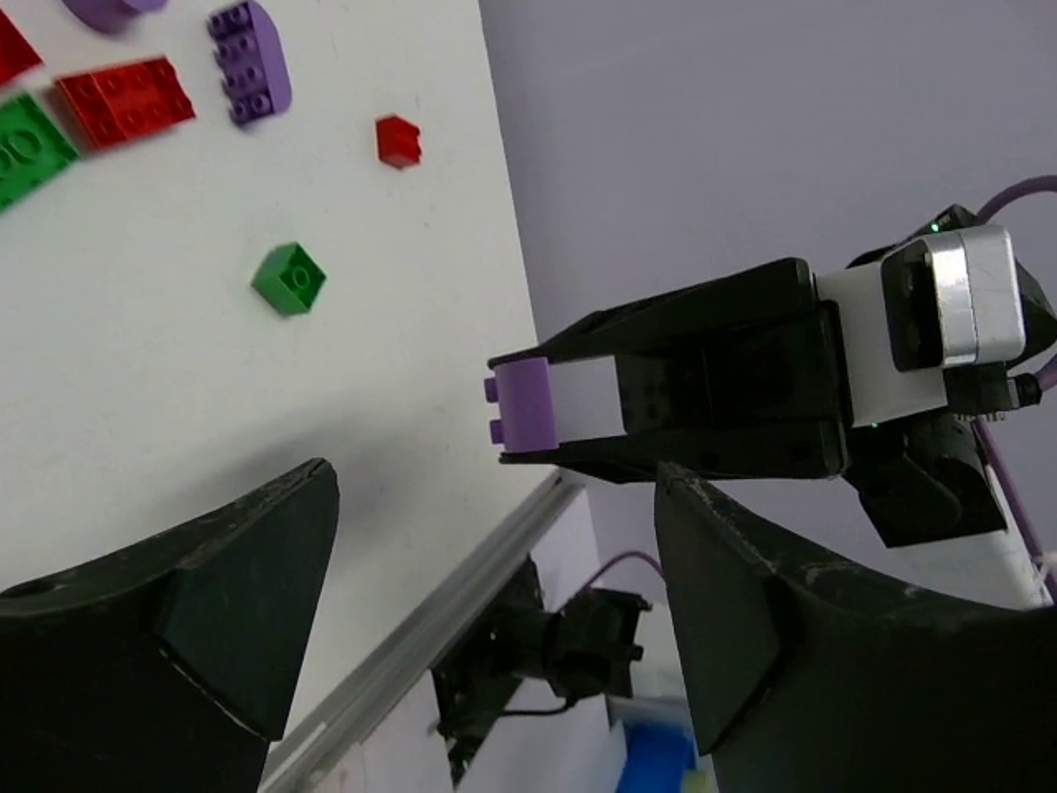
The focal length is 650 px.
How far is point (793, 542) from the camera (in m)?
0.094
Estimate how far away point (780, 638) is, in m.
0.076
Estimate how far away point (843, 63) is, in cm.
62.2
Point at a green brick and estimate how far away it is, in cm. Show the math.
Pixel: (289, 275)
Edges: (266, 256), (313, 303)
Size in pixels = √((313 - 266)² + (303 - 256)²) = 66 px
True size ≈ 3.9 cm
Depth = focal length × true size / size in pixels = 650 × 3.9 / 66 = 38.4 cm
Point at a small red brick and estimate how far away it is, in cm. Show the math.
Pixel: (398, 139)
Edges: (397, 117), (400, 168)
Size in pixels = √((400 - 397)² + (168 - 117)²) = 51 px
True size ≈ 3.8 cm
Depth = focal length × true size / size in pixels = 650 × 3.8 / 51 = 48.4 cm
